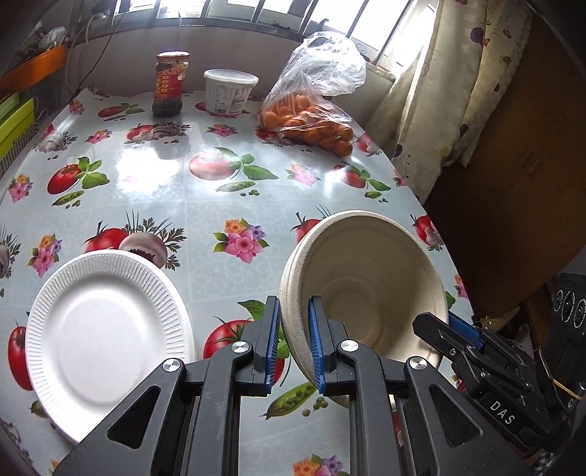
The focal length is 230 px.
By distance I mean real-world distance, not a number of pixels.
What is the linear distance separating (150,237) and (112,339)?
0.112m

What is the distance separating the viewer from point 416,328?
13.6cm

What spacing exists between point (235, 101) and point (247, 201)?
0.271m

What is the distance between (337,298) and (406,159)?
0.542 m

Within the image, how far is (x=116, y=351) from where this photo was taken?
0.127 m

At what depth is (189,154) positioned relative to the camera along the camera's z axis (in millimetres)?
294

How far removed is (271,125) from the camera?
1.285 feet

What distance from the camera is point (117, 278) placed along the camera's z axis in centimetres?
15.1

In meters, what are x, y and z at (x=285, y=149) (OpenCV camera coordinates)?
(-0.011, -0.176, 0.383)

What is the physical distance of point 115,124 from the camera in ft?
0.950

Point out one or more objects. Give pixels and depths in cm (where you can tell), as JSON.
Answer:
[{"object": "white ridged paper plate", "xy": [106, 337]}, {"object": "table", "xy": [154, 176], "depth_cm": 24.8}, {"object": "beige bowl", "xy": [366, 286], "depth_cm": 17.4}, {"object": "white tub", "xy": [229, 92], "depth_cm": 35.7}, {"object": "dark jar", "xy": [170, 84], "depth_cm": 29.3}]

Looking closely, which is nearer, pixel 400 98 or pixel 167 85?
pixel 167 85

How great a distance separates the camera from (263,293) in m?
0.210

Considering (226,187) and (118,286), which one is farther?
(226,187)

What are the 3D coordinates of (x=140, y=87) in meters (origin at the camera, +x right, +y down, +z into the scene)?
(-0.400, -0.419, 0.381)

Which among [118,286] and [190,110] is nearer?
[118,286]

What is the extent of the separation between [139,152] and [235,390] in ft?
1.142

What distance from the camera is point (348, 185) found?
0.376 metres
